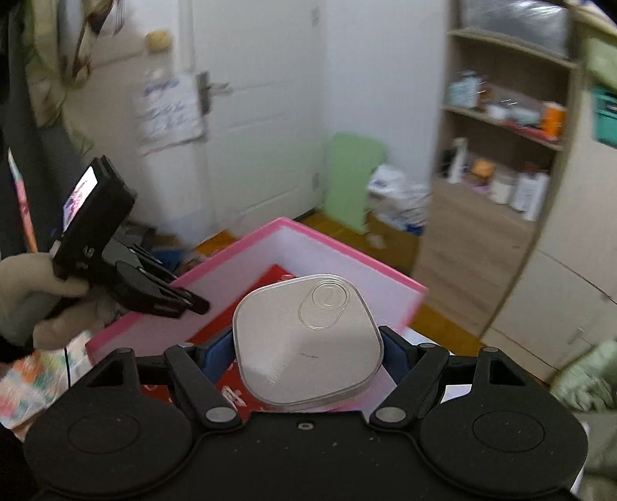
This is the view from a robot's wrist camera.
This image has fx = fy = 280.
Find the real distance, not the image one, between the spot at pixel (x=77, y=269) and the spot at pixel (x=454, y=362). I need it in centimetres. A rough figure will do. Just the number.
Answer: 25
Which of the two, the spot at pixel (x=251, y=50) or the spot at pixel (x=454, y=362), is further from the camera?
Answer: spot at pixel (x=251, y=50)
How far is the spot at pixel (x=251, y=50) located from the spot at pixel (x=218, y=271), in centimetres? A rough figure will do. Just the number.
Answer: 128
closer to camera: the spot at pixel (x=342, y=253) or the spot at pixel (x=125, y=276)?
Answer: spot at pixel (x=125, y=276)
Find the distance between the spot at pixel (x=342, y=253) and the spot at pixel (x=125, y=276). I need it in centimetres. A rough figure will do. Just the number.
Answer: 23
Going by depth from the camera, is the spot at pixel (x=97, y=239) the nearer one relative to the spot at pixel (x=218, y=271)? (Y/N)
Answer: Y
